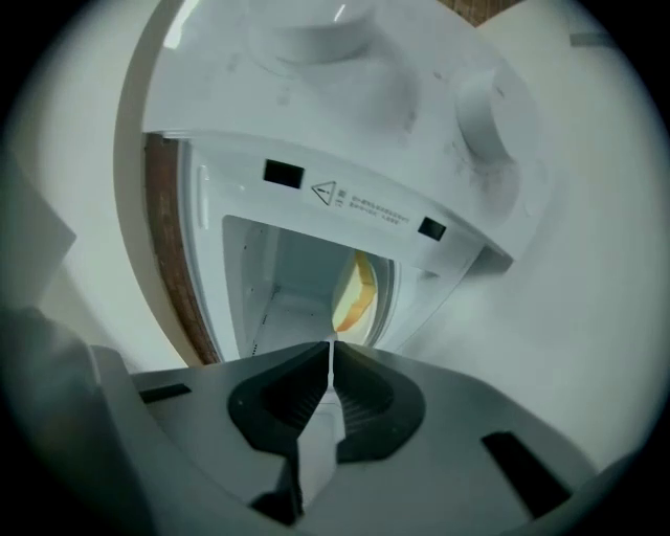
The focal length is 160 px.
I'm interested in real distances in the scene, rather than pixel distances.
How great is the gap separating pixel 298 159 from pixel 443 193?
0.074 meters

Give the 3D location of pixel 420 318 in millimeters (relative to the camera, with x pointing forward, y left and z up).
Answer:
(160, -95, -58)

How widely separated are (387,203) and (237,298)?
0.166 meters

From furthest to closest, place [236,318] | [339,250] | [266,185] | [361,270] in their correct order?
[339,250] → [361,270] → [236,318] → [266,185]

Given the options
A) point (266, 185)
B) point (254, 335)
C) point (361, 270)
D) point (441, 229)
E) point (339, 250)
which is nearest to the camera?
point (266, 185)

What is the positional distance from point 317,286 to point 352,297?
241 millimetres

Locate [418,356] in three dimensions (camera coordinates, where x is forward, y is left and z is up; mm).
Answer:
(177, -109, -117)

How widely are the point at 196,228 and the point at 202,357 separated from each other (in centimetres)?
124.1

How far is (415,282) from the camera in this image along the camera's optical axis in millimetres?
161

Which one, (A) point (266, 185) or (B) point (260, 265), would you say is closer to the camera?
(A) point (266, 185)

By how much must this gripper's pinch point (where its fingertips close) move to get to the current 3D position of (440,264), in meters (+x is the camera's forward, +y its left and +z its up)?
(0.014, -0.096, 0.055)

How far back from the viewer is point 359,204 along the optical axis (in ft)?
0.304

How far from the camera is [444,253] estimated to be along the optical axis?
115mm

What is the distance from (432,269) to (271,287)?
393mm

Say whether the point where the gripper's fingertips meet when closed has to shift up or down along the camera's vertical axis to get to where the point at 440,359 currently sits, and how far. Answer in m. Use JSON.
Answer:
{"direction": "down", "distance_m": 0.053}

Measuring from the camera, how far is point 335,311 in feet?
0.937

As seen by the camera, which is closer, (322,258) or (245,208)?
(245,208)

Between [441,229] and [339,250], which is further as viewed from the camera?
[339,250]

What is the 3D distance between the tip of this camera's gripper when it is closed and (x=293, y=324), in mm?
306

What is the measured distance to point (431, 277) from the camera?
0.456 ft

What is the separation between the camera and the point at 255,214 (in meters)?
0.092

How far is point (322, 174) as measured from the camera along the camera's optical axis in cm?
8.0

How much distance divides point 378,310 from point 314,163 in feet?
0.623

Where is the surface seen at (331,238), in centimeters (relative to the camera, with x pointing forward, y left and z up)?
(10.5, 0.3, 1.9)

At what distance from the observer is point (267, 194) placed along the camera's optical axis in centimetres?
8.5

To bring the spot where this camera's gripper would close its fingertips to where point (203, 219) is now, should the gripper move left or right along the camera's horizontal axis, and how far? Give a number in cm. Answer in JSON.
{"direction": "left", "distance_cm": 8.3}

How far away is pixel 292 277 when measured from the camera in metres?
0.439
